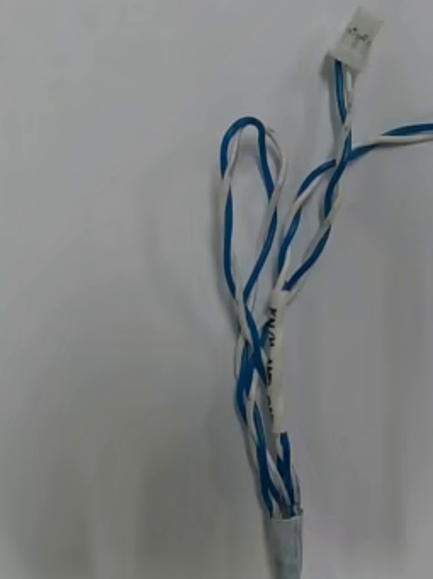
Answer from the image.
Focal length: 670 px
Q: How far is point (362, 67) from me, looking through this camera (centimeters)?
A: Point (362, 67) lies at roughly 10.8 centimeters from the camera.
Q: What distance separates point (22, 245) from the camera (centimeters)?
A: The distance between the lens and point (22, 245) is 11.2 centimeters.
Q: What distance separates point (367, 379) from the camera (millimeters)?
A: Point (367, 379) lies at roughly 114 millimeters from the camera.
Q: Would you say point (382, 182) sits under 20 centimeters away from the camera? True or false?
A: True
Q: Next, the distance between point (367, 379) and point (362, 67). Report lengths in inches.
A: The Euclidean distance from point (367, 379) to point (362, 67) measures 2.0 inches.
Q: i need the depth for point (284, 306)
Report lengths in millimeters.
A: Measured from the camera, point (284, 306) is 113 millimeters away.
